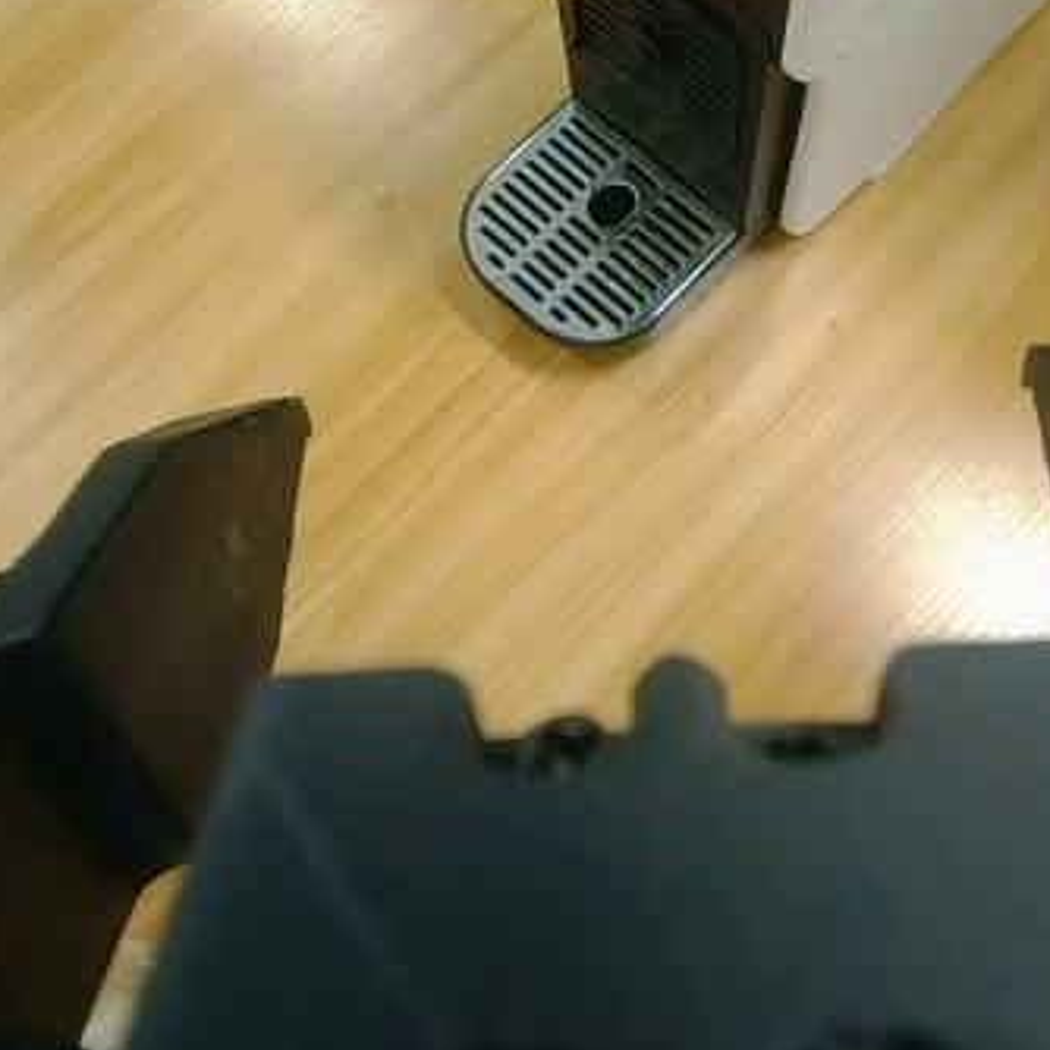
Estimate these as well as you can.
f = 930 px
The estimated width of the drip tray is 8 centimetres.
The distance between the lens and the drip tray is 33 centimetres.
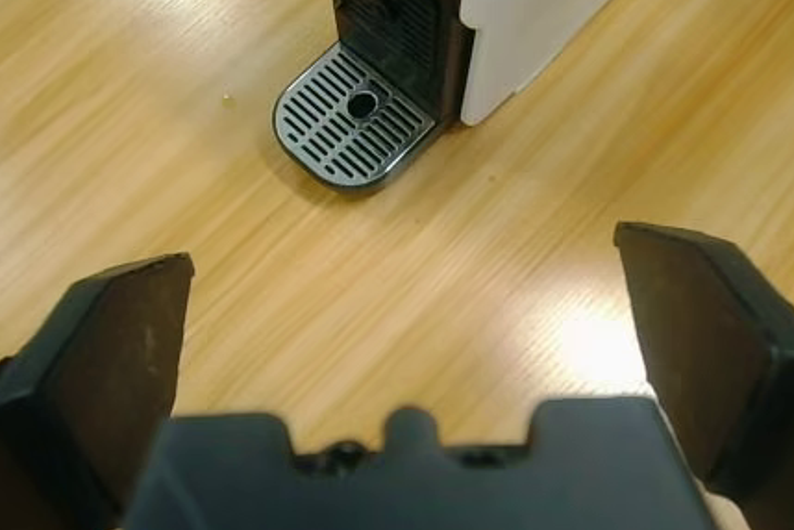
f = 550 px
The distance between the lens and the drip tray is 33 centimetres.
